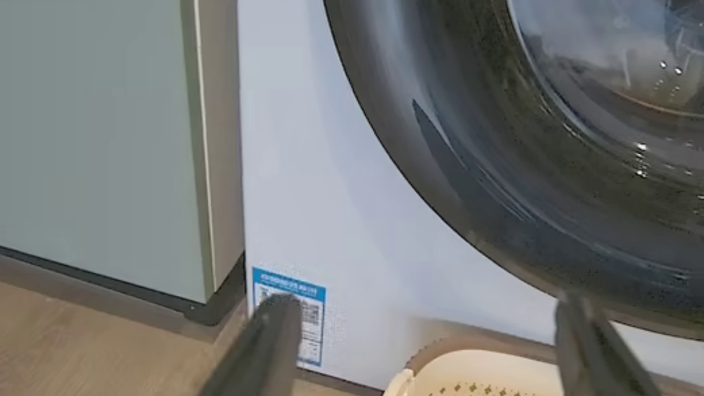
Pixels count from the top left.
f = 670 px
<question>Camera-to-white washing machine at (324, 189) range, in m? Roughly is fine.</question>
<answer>approx. 0.50 m</answer>
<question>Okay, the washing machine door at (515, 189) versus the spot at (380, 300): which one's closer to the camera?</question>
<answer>the washing machine door at (515, 189)</answer>
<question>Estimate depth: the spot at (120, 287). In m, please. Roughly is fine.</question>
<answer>approx. 0.69 m</answer>
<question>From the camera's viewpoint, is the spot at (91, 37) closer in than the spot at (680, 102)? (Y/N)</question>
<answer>N</answer>
